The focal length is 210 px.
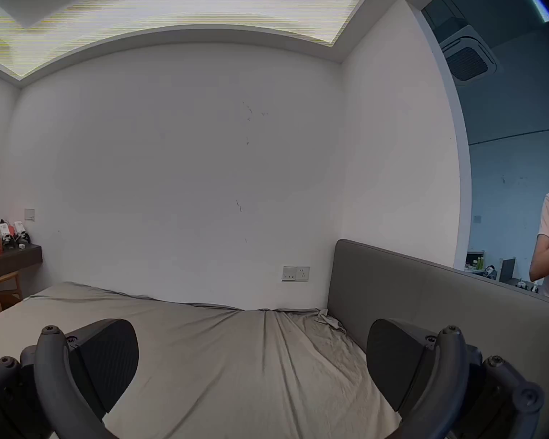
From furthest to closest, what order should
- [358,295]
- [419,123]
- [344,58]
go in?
[344,58]
[358,295]
[419,123]

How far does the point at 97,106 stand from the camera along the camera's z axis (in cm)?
95.0

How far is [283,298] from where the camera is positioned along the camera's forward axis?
1.289 metres

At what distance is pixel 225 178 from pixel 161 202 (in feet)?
1.383

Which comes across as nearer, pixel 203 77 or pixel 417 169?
pixel 417 169

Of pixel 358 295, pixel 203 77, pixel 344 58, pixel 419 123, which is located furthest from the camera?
pixel 344 58

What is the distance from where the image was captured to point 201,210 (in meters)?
1.158

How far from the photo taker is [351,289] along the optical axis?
3.429 ft

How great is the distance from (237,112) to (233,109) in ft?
0.102

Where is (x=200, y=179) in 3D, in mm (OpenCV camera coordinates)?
(-433, -243, 1148)

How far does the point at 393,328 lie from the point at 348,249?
1128mm

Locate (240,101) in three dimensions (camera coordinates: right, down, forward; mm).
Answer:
(-204, -758, 1172)

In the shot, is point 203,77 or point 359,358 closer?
point 359,358

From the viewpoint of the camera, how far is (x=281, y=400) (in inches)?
20.37

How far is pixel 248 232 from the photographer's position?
122.2 cm

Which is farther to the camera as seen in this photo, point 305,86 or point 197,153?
point 305,86

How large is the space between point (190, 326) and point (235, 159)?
0.980 m

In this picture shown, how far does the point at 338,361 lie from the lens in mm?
748

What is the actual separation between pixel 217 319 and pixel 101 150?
1331 mm

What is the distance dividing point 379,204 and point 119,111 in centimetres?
171.0

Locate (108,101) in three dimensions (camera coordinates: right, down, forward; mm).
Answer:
(-1143, -865, 968)

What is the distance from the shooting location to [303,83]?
125.5cm

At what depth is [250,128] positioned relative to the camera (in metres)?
1.195
